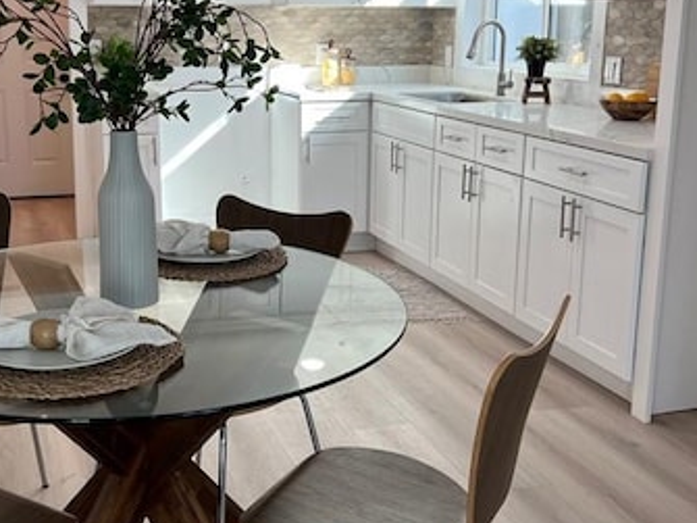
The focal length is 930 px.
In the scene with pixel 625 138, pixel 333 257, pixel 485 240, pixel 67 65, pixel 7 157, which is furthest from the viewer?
pixel 7 157

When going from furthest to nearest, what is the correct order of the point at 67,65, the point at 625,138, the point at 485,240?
the point at 485,240
the point at 625,138
the point at 67,65

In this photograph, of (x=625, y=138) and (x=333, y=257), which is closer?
(x=333, y=257)

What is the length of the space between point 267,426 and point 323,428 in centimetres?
18

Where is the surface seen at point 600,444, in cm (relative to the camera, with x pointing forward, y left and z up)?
(299, -77, -56)

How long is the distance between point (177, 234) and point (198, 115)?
126 inches

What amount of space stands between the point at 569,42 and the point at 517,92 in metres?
0.37

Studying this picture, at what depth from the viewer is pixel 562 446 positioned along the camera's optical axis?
117 inches

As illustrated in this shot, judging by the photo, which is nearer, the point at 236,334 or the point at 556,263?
the point at 236,334

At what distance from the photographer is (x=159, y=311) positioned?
1.81 meters

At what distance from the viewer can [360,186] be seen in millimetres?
5071

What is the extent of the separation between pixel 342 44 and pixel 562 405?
9.66 ft

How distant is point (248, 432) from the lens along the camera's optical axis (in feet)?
9.69

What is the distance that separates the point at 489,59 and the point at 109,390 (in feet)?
13.5

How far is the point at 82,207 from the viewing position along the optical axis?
210 inches

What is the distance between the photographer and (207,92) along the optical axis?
16.5ft

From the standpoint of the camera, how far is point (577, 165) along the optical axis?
131 inches

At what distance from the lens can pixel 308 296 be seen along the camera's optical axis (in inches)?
77.1

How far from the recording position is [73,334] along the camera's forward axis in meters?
1.53

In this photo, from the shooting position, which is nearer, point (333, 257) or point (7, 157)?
point (333, 257)

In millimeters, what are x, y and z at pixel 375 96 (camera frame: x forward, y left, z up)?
(4884, -138, 866)

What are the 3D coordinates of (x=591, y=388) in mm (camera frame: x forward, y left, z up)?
(3423, -859, -448)

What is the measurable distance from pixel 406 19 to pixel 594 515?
3.72 metres
